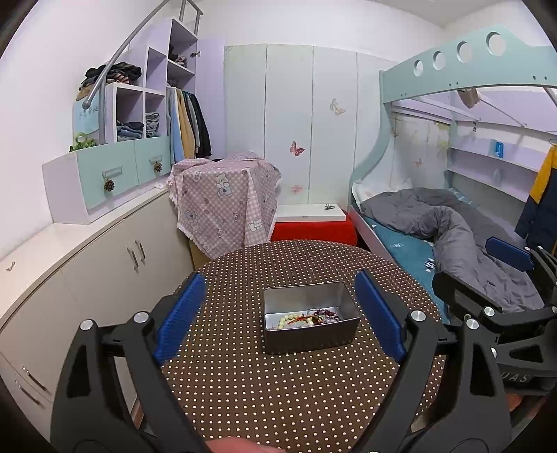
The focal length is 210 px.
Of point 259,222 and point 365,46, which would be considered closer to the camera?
point 259,222

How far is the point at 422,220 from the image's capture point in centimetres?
112.1

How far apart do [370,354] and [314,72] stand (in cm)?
186.1

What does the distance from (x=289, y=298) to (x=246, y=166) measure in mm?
965

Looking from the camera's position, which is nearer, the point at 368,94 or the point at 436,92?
the point at 436,92

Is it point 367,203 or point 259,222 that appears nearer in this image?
point 259,222

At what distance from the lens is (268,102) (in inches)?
62.44

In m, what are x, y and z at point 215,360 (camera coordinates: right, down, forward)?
(-0.098, 0.219, 0.264)

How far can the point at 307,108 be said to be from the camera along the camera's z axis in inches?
63.10

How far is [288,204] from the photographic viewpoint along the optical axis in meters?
1.894

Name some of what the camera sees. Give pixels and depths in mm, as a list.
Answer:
- grey duvet (452,230): 818 mm
- round brown polka-dot table (278,390): 221 mm
- pink checked cloth cover (226,205): 1145 mm
- white lid (307,212): 1694 mm
- open grey metal tin (310,336): 268 mm

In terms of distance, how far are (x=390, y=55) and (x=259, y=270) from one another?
210.7 centimetres

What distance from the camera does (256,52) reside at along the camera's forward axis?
1411mm

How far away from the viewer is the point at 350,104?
1.572 m

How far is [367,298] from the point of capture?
0.311 feet

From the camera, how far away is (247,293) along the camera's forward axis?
1.368ft

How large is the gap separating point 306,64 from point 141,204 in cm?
159.5

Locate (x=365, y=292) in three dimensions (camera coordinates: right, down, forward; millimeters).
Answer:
(43, 39, 99)
